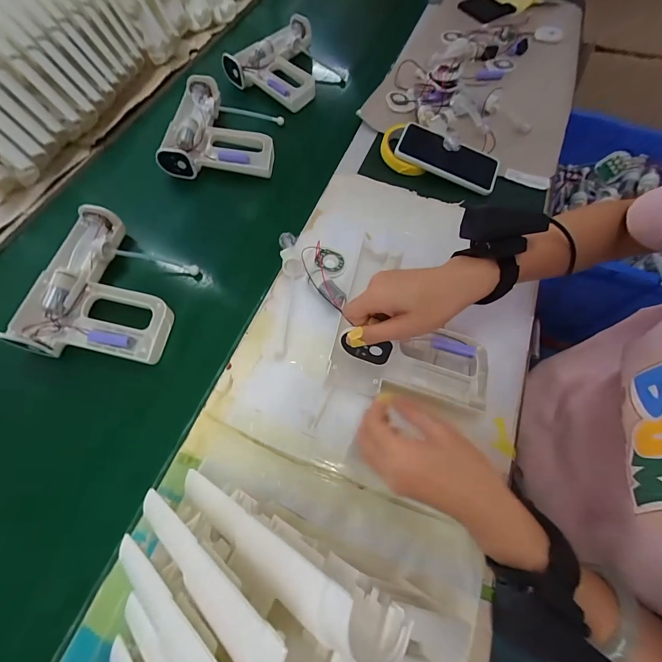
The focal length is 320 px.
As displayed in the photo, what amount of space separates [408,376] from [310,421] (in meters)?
0.120

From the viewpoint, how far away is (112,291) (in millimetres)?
427

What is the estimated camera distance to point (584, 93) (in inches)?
28.39

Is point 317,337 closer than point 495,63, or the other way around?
point 317,337

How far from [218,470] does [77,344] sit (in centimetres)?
24.0

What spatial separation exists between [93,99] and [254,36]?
0.476 metres

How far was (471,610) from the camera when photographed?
29.2 centimetres

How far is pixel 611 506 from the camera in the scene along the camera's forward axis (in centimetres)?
31.0

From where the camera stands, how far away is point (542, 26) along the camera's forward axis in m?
0.692

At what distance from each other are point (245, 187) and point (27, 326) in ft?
1.225

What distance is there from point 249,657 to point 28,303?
0.474m

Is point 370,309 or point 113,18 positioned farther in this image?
point 113,18

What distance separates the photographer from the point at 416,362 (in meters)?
0.365

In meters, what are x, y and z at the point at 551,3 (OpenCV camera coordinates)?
(0.501, -0.743, 0.737)

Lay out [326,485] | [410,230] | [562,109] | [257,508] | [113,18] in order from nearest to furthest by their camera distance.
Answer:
[257,508], [326,485], [410,230], [113,18], [562,109]

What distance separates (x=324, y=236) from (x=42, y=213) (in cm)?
49.8

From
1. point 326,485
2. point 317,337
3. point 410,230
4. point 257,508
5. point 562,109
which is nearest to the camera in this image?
point 257,508

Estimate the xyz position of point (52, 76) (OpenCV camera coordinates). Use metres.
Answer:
(-0.468, -0.427, 0.545)

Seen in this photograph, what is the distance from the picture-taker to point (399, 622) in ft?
0.609

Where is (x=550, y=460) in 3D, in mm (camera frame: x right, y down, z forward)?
(247, 146, 364)

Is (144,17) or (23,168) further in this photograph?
(144,17)

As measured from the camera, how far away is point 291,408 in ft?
1.215

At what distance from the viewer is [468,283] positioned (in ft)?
0.954
